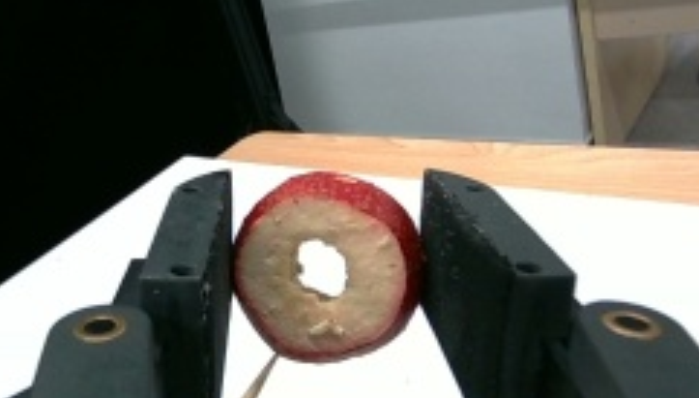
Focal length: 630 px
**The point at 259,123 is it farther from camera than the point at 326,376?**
yes

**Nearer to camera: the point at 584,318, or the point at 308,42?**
the point at 584,318

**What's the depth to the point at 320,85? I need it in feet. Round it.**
6 feet

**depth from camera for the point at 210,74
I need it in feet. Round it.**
5 feet

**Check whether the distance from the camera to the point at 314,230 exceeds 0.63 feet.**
no

